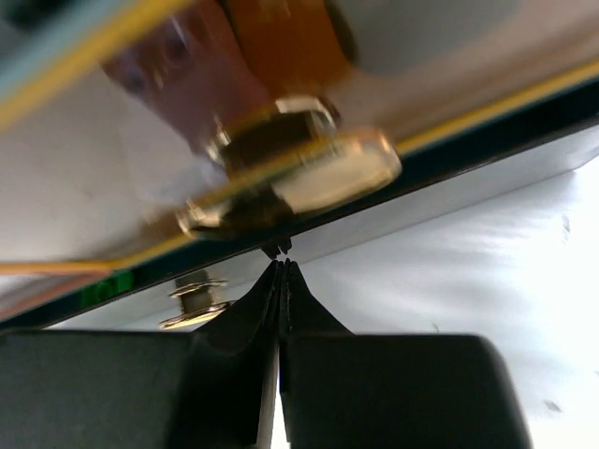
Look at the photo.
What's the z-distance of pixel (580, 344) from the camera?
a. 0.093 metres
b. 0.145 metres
b
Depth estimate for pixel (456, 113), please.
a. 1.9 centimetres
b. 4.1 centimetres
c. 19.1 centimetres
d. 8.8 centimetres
d
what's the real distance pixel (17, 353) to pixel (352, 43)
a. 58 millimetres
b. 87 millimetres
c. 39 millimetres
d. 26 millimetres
a
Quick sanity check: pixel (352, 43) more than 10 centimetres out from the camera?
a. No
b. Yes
a
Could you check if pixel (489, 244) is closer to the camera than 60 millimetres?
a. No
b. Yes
a
